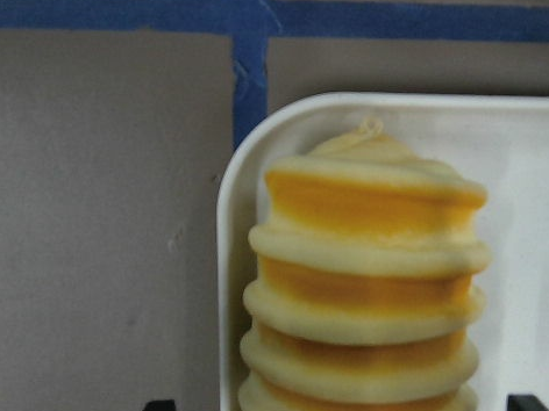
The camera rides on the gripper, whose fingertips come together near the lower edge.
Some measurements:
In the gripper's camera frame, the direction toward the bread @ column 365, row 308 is up.
